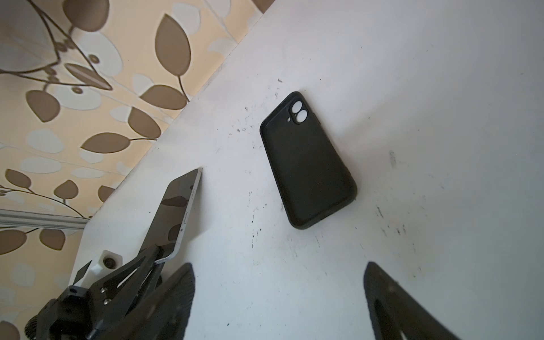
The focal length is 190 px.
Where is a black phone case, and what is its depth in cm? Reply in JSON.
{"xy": [314, 180], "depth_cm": 19.6}
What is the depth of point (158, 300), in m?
0.07
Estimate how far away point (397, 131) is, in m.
0.17
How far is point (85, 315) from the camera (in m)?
0.20
